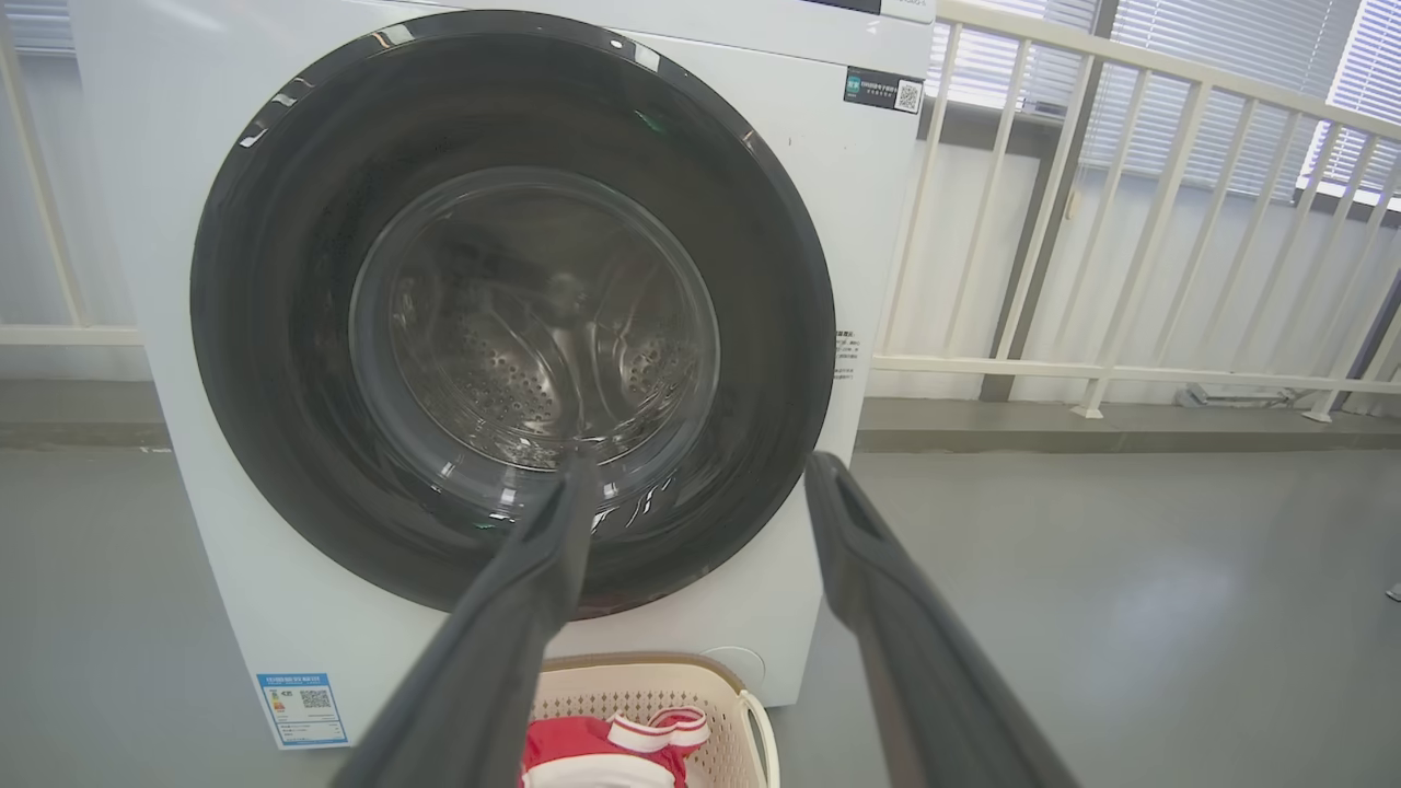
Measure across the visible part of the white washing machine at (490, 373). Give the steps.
Actual span ≈ 60.0 cm
Edges: (153, 373), (866, 373)
Span in the image = 866 − 153 = 713 px
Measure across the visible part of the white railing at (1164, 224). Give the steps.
Actual span ≈ 93.5 cm
Edges: (1136, 380), (1194, 64)
Span in the image = √((1194 − 1136)² + (380 − 64)²) = 321 px
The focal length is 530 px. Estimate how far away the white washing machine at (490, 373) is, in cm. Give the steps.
Depth = focal length × actual span ÷ span in the image = 530 × 60.0 ÷ 713 = 44.6 cm
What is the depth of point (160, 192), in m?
0.36
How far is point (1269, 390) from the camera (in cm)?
195.1
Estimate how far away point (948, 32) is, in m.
1.24
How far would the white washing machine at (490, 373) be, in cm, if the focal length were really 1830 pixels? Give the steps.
Depth = focal length × actual span ÷ span in the image = 1830 × 60.0 ÷ 713 = 154.0 cm
